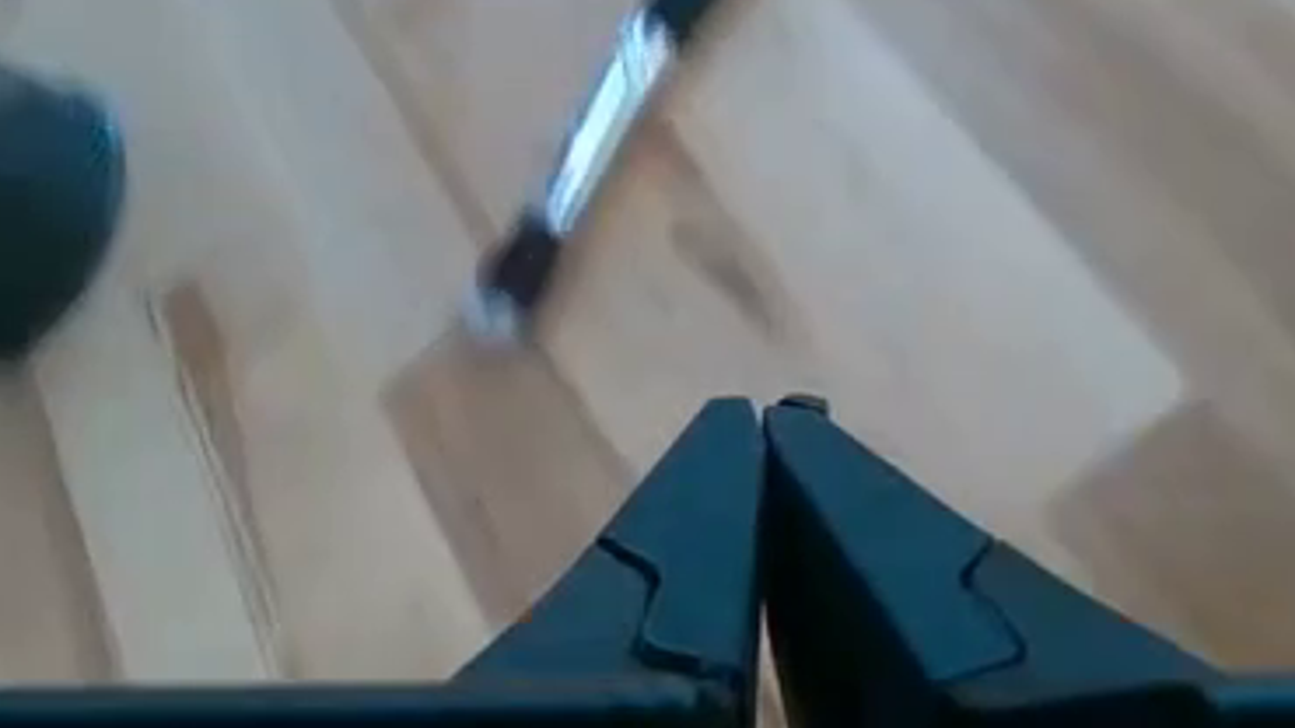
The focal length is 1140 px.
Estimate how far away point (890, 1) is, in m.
0.226
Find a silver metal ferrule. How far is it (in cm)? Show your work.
Pixel: (638, 57)
Edge pixels: (556, 231), (657, 23)
Span in pixels = √((657 − 556)² + (231 − 23)²) = 231 px
Physical span ≈ 4.8 cm
Distance = focal length × physical span / span in pixels = 1140 × 4.8 / 231 = 23.7 cm
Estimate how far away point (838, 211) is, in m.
0.218
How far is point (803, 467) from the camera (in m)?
0.088
